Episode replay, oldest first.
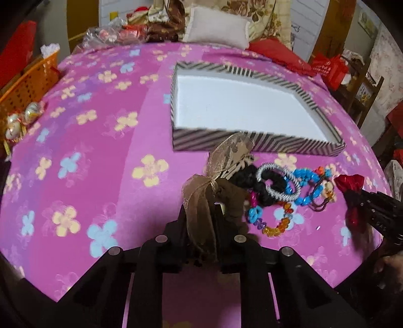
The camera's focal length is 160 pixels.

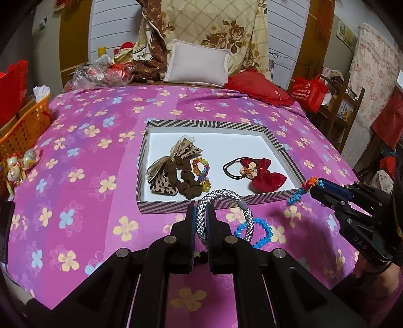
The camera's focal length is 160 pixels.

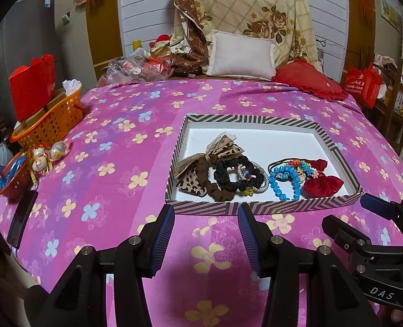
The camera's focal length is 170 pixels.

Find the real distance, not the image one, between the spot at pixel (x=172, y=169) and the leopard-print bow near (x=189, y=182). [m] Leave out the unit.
0.033

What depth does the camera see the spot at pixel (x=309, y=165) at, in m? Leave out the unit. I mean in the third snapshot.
0.253

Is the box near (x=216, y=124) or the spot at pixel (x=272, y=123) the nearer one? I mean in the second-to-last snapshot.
box near (x=216, y=124)

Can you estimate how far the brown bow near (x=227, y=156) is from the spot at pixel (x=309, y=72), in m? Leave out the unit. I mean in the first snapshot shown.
0.867

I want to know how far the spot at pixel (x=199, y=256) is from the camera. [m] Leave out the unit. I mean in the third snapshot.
0.186

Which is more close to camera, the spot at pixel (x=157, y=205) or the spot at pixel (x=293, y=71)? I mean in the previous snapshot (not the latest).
spot at pixel (x=157, y=205)

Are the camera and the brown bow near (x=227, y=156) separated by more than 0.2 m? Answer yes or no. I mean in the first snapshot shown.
no

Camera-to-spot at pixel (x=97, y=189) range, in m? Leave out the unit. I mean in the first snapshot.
0.141

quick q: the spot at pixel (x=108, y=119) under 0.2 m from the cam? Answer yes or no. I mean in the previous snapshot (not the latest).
no

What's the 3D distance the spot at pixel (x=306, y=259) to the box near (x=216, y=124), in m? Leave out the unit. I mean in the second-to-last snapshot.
0.366

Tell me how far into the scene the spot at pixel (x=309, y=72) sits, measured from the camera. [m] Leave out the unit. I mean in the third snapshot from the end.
0.561

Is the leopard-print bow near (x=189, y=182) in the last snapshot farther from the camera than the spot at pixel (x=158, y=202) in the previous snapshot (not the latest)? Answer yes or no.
yes

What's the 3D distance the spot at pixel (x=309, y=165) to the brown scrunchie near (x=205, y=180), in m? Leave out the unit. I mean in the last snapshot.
0.186

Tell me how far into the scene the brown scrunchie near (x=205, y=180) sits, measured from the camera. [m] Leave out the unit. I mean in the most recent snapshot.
0.240

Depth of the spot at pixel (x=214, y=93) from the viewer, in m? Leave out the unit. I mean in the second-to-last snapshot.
0.574

